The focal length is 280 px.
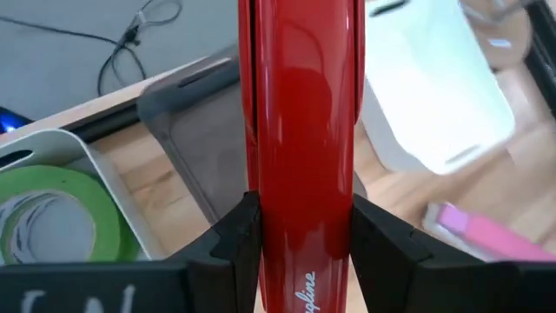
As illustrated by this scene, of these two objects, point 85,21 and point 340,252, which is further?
point 85,21

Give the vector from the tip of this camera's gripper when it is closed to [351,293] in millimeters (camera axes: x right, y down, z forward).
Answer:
(75, 140, 223)

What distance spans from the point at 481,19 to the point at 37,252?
1.960 ft

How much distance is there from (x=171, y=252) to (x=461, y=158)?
32.7 centimetres

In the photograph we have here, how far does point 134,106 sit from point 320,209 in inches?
10.58

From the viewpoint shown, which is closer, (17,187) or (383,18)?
(17,187)

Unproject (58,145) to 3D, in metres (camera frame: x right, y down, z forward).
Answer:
(-0.181, -0.011, 0.227)

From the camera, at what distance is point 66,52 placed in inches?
42.07

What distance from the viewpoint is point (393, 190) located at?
1.195 ft

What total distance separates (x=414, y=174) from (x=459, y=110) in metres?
0.099

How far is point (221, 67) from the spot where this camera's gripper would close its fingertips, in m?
0.203

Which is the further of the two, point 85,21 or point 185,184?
point 85,21

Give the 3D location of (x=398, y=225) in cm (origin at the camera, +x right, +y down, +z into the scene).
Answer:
(3.3, 1.8, 7.7)

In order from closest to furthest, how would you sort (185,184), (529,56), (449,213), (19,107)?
1. (185,184)
2. (449,213)
3. (529,56)
4. (19,107)

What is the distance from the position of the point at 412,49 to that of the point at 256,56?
0.369m

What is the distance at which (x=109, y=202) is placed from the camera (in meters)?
0.239

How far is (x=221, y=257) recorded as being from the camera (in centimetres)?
6.0

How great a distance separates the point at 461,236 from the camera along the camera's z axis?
328 millimetres

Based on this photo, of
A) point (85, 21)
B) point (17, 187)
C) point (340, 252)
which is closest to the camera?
point (340, 252)

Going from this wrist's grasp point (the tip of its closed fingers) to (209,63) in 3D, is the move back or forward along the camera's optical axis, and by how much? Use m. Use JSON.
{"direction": "forward", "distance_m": 0.147}

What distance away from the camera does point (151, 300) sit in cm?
3.6

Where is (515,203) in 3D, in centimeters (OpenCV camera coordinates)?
(34.6, 6.5, 40.9)

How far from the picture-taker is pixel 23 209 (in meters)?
0.241

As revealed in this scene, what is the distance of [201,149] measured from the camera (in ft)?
1.031

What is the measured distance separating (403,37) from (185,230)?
370 mm

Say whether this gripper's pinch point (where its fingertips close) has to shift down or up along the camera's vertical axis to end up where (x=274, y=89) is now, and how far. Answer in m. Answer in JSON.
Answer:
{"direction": "up", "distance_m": 0.040}

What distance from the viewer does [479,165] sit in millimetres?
403
